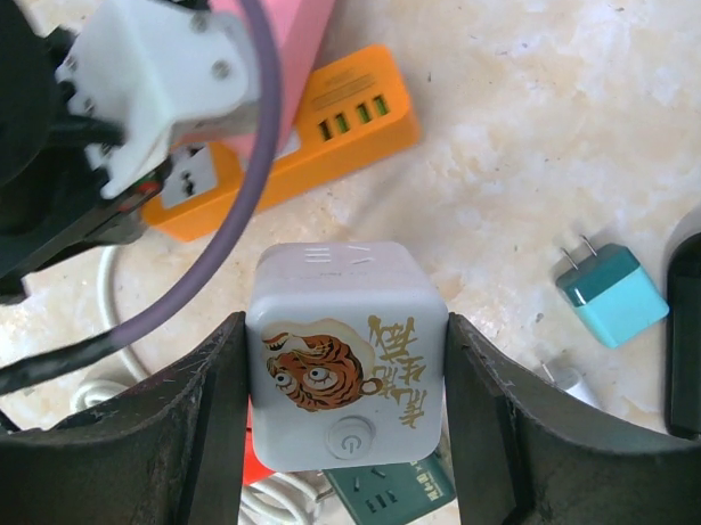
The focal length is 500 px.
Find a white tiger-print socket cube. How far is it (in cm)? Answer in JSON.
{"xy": [348, 309], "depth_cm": 13.1}
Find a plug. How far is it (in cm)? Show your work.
Position in the image: (606, 286)
Edge pixels: (587, 258), (638, 333)
Span in pixels = √((638 - 587)² + (333 - 258)²) = 91 px
Real span ≈ 4.9 cm
Depth = focal length · real span / span in pixels = 500 · 4.9 / 91 = 26.9 cm
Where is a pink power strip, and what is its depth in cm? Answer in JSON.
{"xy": [301, 23], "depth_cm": 25.3}
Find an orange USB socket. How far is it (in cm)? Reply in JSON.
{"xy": [355, 125], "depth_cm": 25.6}
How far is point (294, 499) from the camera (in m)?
0.305
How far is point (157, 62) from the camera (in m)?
0.165
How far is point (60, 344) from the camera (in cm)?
33.0
